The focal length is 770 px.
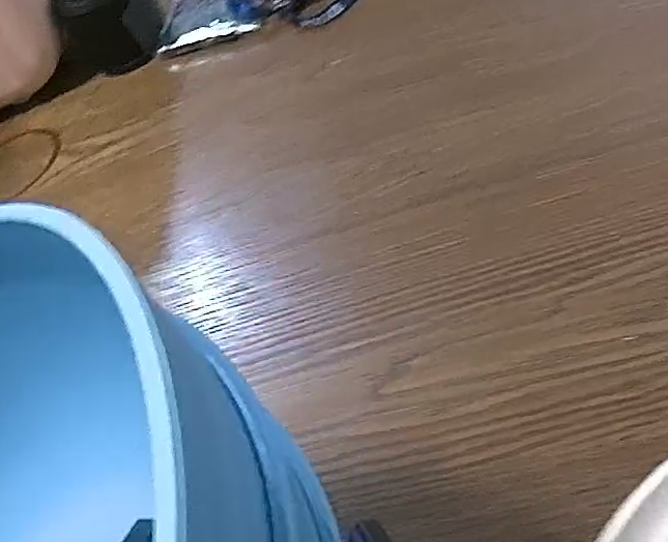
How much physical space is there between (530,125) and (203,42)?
0.25 metres

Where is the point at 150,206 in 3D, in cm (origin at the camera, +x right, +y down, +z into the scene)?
(-10.0, -3.7, 41.6)

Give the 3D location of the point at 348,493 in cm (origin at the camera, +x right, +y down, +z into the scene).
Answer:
(0.6, 8.1, 27.4)

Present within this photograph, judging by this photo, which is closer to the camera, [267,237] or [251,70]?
[267,237]

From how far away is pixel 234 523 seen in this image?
3.70 inches

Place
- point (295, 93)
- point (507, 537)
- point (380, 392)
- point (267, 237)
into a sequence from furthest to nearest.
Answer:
1. point (295, 93)
2. point (267, 237)
3. point (380, 392)
4. point (507, 537)

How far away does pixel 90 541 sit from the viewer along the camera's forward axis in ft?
0.55

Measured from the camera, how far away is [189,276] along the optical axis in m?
0.37

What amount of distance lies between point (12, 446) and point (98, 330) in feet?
0.13

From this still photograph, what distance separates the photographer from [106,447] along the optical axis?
16.6cm

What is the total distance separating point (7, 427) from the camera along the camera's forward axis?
0.17 m

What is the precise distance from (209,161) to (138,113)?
9.1cm

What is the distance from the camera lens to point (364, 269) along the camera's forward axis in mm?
346

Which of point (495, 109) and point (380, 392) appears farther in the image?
point (495, 109)

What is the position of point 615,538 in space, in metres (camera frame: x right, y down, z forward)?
(0.086, 0.078, 0.210)

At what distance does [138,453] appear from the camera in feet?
0.54

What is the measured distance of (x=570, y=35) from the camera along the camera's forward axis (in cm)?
42.5

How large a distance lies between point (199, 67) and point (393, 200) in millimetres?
206

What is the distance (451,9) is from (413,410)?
0.950 ft

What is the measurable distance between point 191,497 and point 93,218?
1.191 feet

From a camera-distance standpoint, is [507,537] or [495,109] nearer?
[507,537]

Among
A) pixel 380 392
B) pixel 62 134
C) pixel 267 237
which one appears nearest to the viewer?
pixel 380 392

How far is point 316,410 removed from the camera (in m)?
0.30
